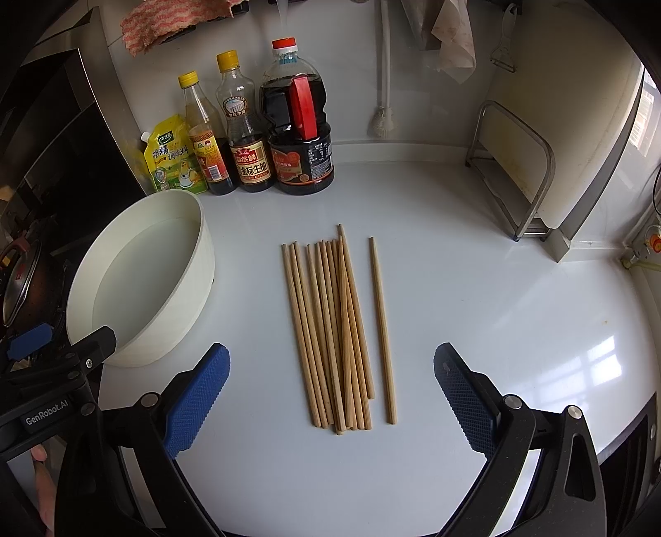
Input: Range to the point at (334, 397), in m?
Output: Around 0.233 metres.
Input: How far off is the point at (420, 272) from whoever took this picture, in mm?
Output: Around 311 millimetres.
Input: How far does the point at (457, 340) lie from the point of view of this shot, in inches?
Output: Around 10.2 inches.
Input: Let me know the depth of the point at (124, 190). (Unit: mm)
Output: Around 367 millimetres.
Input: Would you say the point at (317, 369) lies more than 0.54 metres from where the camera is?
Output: No.
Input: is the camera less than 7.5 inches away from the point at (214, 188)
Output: No.
